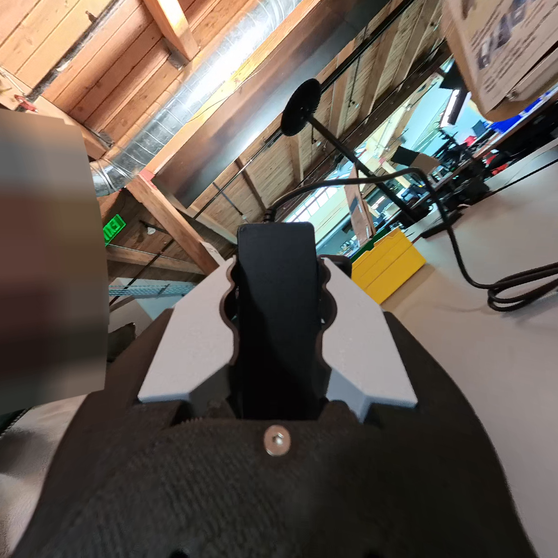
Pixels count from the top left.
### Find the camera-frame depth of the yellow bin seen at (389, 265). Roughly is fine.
530 mm, roughly.

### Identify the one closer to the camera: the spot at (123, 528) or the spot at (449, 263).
It looks like the spot at (123, 528) is nearer.

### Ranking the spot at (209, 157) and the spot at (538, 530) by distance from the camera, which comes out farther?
The spot at (209, 157), I'd say.

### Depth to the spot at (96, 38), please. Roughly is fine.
1863 mm from the camera.

